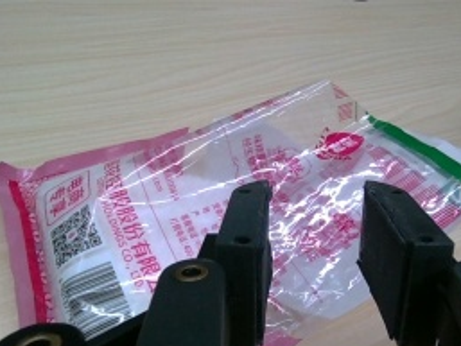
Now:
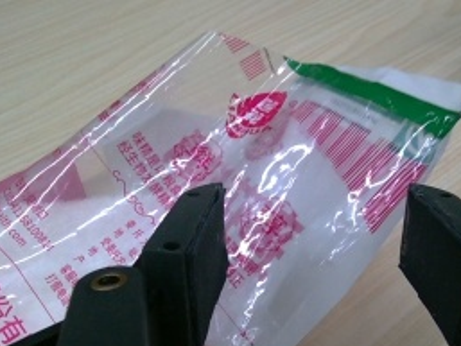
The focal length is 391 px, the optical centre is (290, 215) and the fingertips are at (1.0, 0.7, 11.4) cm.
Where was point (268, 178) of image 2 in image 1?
[340, 192]
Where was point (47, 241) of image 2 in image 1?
[176, 193]
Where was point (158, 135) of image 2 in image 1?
[270, 141]
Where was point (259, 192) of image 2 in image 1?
[333, 201]
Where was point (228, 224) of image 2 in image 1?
[309, 217]
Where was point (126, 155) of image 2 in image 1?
[245, 148]
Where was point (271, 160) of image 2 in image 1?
[343, 181]
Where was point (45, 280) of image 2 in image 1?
[169, 221]
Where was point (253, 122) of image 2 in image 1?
[337, 151]
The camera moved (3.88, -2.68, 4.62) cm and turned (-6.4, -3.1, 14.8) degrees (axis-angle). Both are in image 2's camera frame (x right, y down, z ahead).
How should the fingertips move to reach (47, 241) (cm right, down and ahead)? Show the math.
In image 1: (176, 193)
Lens distortion: small
Without the rotation = (176, 193) rotated by (6.4, 3.1, -14.8) degrees = (190, 177)
Disparity in x = 190 - 47 = 143 px
Pixels from centre = 190 - 290 = -100 px
Depth = (focal length · move right - pixels from centre · move ahead) / disparity = (391 · 3.88 - (-100) · 4.62) / 143 = (1517.08 - (-462)) / 143 = 1979.08 / 143 = 13.8 cm
Right of the camera = (x - centre x) · depth / focal length = (47 - 290) · 13.8 / 391 = -8.6 cm
Down from the camera = (y - centre y) · depth / focal length = (241 - 215) · 13.8 / 391 = 0.9 cm
From the fingertips = (right, down, depth) - fingertips = (-8.6, 0.9, 13.8) - (1.0, 0.7, 11.4) = (-9.6, 0.2, 2.4) cm
Between the fingers? no
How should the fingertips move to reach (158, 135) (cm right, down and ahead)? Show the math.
In image 1: (270, 141)
Lens distortion: small
Without the rotation = (270, 141) rotated by (6.4, 3.1, -14.8) degrees = (266, 100)
Disparity in x = 266 - 158 = 108 px
Pixels from centre = 266 - 290 = -24 px
Depth = (focal length · move right - pixels from centre · move ahead) / disparity = (391 · 3.88 - (-24) · 4.62) / 108 = (1517.08 - (-110.88)) / 108 = 1627.96 / 108 = 15.1 cm
Right of the camera = (x - centre x) · depth / focal length = (158 - 290) · 15.1 / 391 = -5.1 cm
Down from the camera = (y - centre y) · depth / focal length = (135 - 215) · 15.1 / 391 = -3.1 cm
From the fingertips = (right, down, depth) - fingertips = (-5.1, -3.1, 15.1) - (1.0, 0.7, 11.4) = (-6.1, -3.8, 3.7) cm
Between the fingers? no
